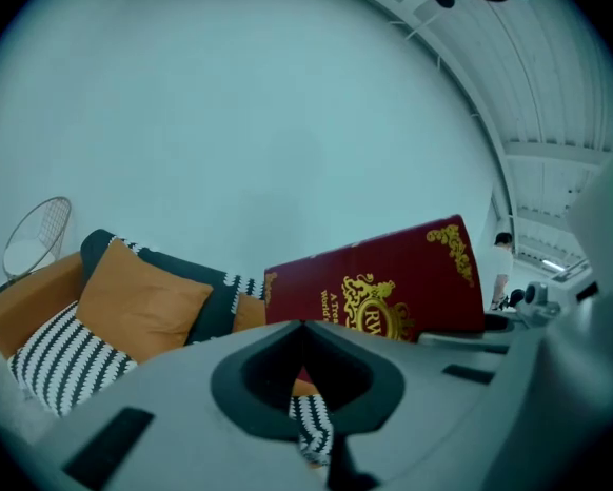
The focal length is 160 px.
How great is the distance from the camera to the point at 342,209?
29.82 inches

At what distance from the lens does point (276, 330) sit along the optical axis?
91mm

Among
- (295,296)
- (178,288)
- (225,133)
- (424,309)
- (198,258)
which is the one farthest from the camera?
(198,258)

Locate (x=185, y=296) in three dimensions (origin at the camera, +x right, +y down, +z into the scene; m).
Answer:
(-0.418, 0.179, 0.461)

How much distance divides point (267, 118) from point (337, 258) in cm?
69.2

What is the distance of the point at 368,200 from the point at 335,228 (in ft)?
0.767

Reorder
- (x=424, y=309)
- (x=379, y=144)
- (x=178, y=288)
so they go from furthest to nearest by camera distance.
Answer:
(x=379, y=144) > (x=178, y=288) > (x=424, y=309)

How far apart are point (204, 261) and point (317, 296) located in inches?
25.41

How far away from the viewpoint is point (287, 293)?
0.219 m

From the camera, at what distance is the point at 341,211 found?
0.758 meters

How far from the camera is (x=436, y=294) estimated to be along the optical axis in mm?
116

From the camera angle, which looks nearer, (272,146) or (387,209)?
(272,146)

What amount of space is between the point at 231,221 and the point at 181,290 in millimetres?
329

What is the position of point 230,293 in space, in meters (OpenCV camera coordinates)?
(-0.329, 0.208, 0.633)

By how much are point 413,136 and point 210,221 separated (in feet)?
4.046

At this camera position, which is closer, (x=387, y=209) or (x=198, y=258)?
(x=198, y=258)

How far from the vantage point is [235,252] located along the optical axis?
2.188ft

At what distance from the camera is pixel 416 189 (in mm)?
867

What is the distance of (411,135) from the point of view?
2.499 feet

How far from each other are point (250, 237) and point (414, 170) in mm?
1031

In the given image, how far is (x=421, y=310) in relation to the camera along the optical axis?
123mm

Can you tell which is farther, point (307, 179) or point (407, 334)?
point (307, 179)

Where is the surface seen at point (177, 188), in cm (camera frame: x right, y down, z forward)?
(-52.8, -23.5, 52.2)
